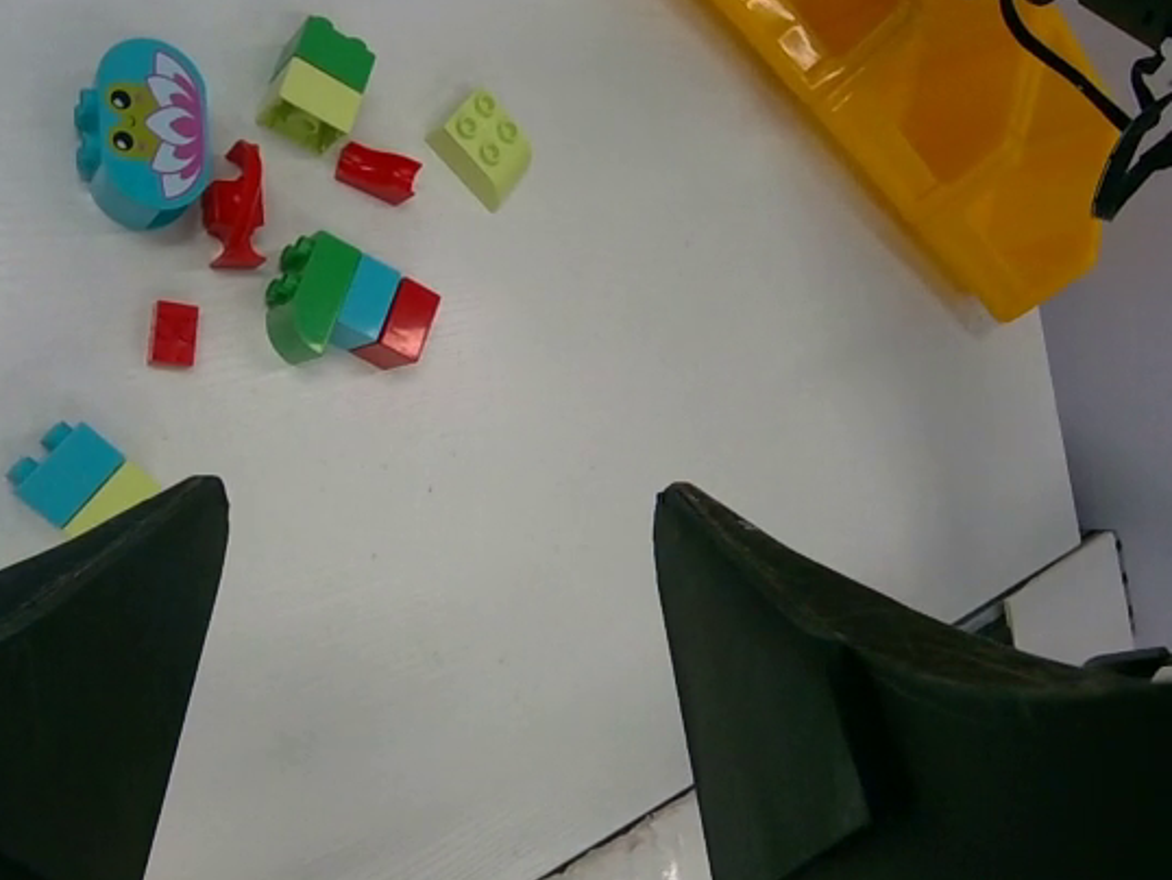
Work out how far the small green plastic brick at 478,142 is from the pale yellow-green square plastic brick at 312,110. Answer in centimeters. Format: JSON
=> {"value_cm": 8.6}
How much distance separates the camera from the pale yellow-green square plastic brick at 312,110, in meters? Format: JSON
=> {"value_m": 0.336}
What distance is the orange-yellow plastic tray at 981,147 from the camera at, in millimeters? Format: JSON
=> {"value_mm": 535}
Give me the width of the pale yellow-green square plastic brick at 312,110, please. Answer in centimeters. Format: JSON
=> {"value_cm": 3.5}
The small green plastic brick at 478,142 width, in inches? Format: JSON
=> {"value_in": 1.8}
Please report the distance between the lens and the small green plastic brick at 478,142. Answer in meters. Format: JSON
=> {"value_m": 0.391}
